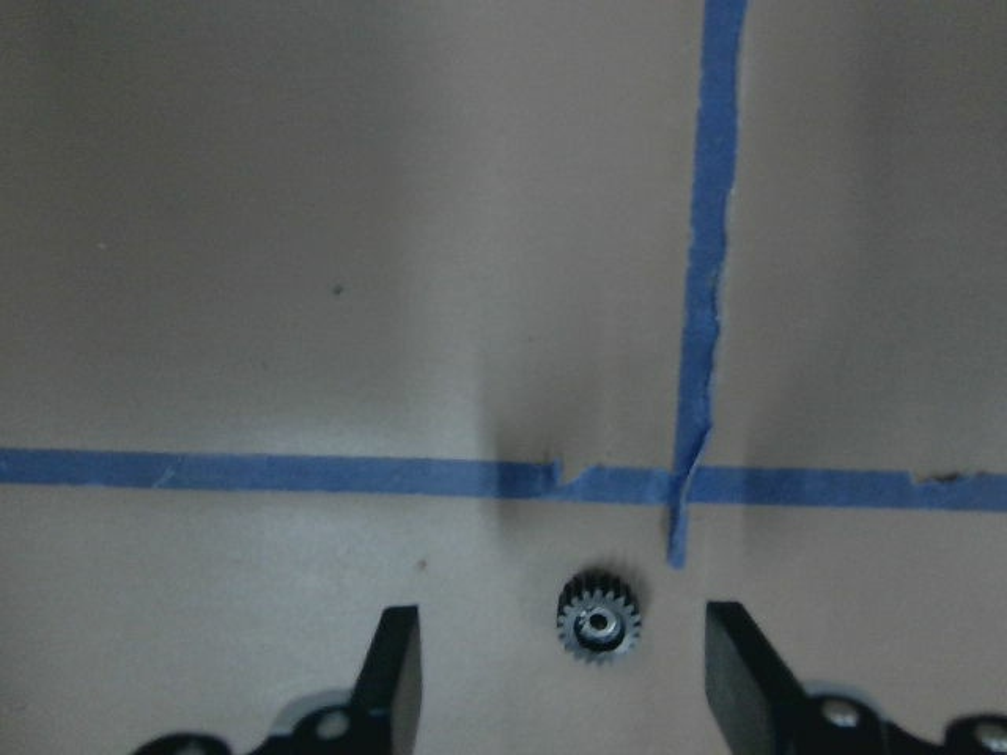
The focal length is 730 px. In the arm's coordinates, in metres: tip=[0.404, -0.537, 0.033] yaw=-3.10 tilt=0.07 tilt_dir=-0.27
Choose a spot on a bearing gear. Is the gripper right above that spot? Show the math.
Bearing gear: pixel (600, 609)
Going straight down, the gripper lands at: (560, 579)
Offset right in the picture ~ 0.011 m
Offset up in the picture ~ -0.006 m
Picture right, in the arm's axes = (cos(yaw), sin(yaw)) = (cos(-3.10), sin(-3.10)) = (-0.999, -0.042)
Picture up, in the arm's axes = (-sin(yaw), cos(yaw)) = (0.042, -0.999)
Move = offset right * picture right + offset up * picture up = 0.011 * (-0.999, -0.042) + (-0.006) * (0.042, -0.999) = (-0.011, 0.006) m
Goal = tip + move = (0.404, -0.537) + (-0.011, 0.006) = (0.393, -0.531) m
Length of the move = sqrt((-0.011)**2 + 0.006**2) = 0.013 m
Lined up (within 0.02 m)? 0.013 < 0.02, so yes
